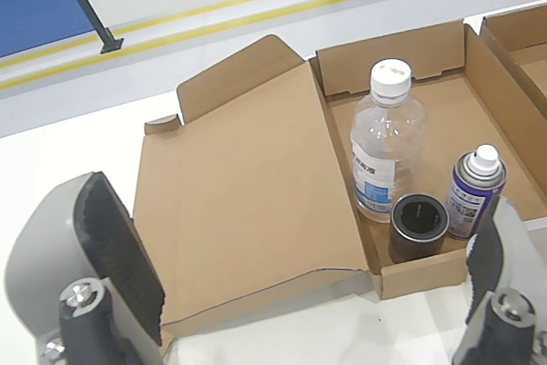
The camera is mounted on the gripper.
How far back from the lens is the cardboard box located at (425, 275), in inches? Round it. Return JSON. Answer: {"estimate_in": 13}
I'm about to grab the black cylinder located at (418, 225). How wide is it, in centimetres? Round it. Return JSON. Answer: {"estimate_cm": 5}
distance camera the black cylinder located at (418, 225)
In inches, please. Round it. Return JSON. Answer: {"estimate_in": 14}
